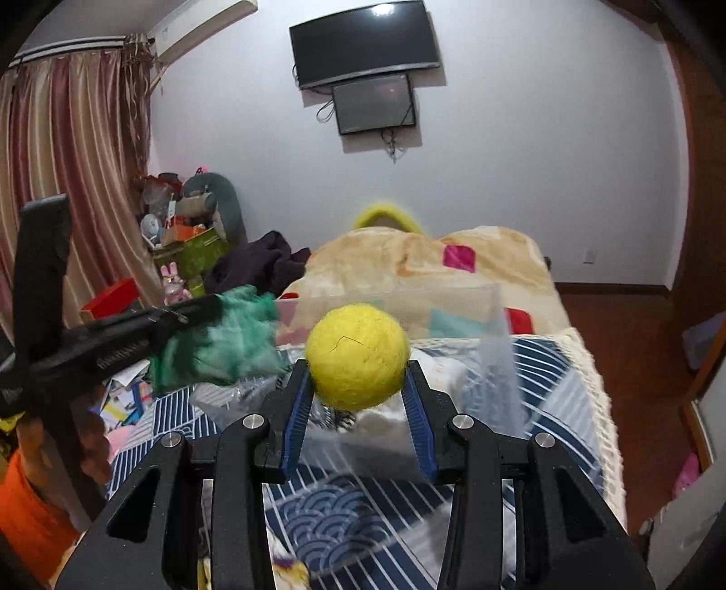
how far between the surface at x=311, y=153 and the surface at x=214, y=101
81.1 cm.
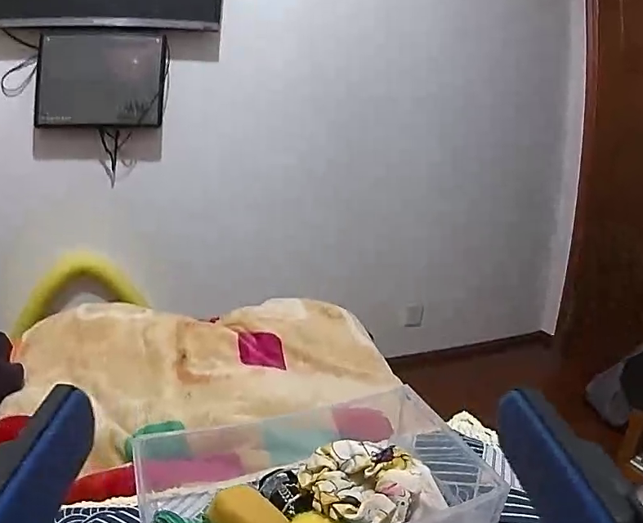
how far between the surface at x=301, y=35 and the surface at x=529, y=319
174.8 cm.
